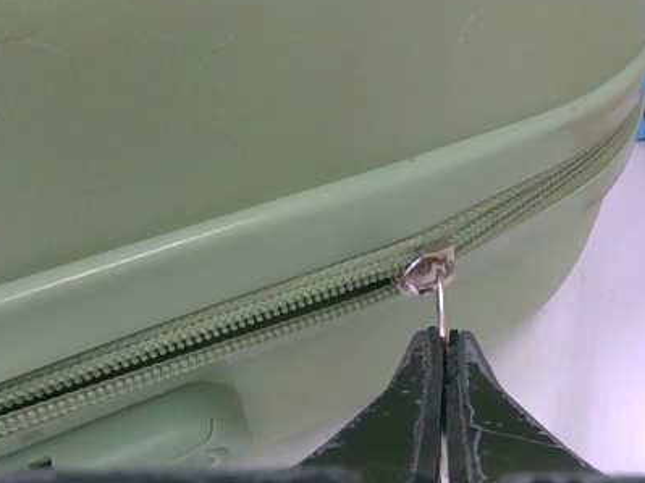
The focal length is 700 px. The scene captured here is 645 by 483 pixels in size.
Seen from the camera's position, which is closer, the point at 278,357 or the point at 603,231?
the point at 278,357

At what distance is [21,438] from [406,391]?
8.4 cm

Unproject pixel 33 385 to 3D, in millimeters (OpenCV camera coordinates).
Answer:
(-51, 26, 135)

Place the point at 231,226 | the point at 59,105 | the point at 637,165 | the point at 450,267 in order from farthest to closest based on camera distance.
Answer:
1. the point at 637,165
2. the point at 450,267
3. the point at 231,226
4. the point at 59,105

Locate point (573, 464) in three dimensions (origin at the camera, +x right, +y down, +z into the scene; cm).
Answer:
(2.9, 2.6, 7.6)

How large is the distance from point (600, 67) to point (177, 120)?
8.7 cm

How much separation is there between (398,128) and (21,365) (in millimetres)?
77

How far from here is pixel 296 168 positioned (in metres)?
0.13

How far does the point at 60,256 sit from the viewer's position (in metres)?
0.12

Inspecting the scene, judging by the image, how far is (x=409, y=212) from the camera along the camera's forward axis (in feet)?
0.46

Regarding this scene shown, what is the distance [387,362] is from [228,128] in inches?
3.58

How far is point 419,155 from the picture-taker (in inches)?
5.35

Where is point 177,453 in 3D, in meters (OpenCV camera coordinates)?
(-0.031, 0.046, 0.159)

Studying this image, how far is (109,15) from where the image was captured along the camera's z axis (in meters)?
0.10

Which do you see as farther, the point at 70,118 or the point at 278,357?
the point at 278,357

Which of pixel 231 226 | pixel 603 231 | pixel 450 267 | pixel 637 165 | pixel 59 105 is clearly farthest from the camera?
pixel 637 165

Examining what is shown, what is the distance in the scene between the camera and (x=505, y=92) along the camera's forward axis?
135 millimetres

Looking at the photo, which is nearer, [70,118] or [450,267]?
[70,118]

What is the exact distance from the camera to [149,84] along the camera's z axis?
110 mm

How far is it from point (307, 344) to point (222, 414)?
2.4 centimetres

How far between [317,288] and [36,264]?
0.05m

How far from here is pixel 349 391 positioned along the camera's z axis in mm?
192

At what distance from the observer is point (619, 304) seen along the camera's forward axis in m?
0.28
